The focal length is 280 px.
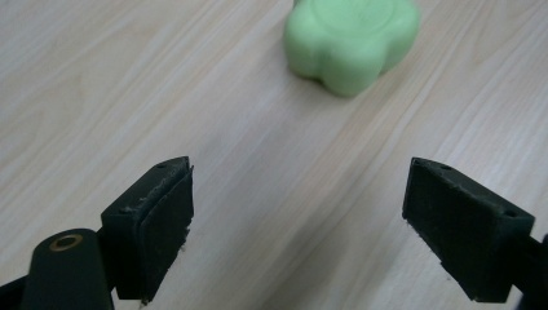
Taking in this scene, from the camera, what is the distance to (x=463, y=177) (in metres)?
0.078

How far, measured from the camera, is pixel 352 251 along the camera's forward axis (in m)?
0.133

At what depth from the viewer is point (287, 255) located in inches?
5.29

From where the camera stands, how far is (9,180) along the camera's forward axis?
157mm

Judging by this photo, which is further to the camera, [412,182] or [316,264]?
[316,264]

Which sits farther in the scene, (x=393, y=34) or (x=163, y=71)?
(x=163, y=71)

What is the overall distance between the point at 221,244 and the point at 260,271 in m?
0.023

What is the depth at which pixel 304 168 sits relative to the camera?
0.477ft

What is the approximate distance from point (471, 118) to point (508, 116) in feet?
0.062

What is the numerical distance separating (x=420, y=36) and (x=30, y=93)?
23.8 cm

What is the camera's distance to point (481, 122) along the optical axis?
146mm

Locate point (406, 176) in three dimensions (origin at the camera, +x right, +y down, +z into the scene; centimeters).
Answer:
(6.7, 1.1, 14.1)

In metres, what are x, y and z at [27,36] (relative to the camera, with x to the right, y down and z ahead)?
(-0.163, -0.078, 0.184)

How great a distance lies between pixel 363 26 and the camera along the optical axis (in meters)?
0.125

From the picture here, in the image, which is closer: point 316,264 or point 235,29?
point 316,264

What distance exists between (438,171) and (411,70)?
0.315 feet

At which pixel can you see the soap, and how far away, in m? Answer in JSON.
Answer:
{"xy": [352, 39], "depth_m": 0.124}

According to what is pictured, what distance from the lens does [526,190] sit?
5.28 inches
